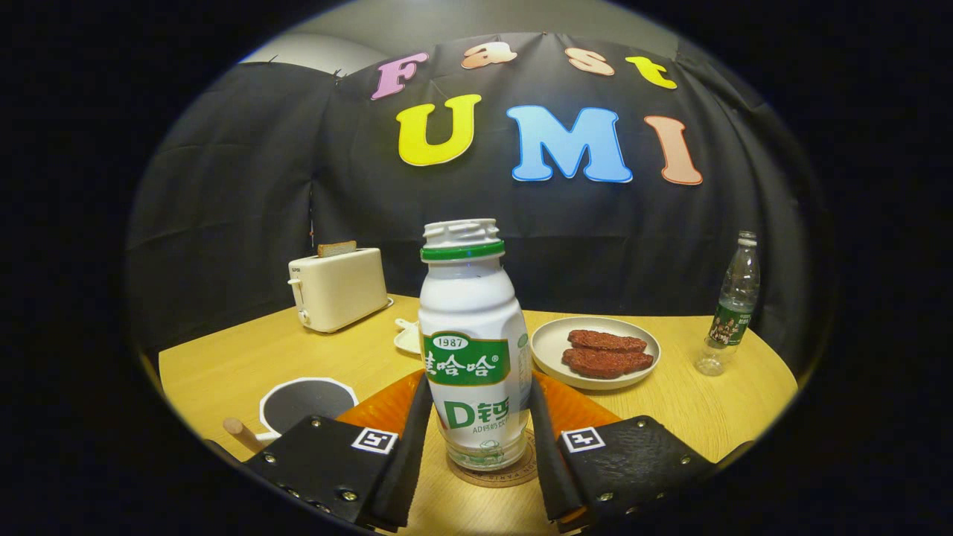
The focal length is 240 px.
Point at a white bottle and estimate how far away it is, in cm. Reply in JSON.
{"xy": [474, 339], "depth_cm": 9.8}
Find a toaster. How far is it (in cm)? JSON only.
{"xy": [339, 291], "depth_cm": 46.4}
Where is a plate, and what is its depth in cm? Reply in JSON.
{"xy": [551, 337], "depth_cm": 37.2}
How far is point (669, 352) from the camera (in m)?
0.299
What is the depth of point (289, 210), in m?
0.848
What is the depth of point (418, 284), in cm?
84.4
